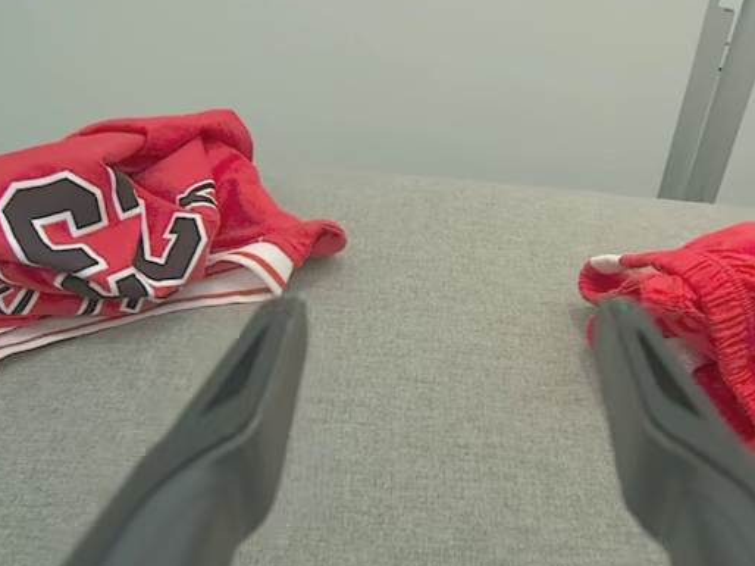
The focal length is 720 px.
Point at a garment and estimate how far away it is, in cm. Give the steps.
Location: (91, 231)
Opposite edges: (29, 149), (84, 334)
Size in pixels = √((84 - 29)² + (334 - 149)²) = 193 px
True size ≈ 8.6 cm
Depth = focal length × true size / size in pixels = 720 × 8.6 / 193 = 32.1 cm
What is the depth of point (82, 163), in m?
0.315
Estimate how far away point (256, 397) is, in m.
0.083
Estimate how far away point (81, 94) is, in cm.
81.3
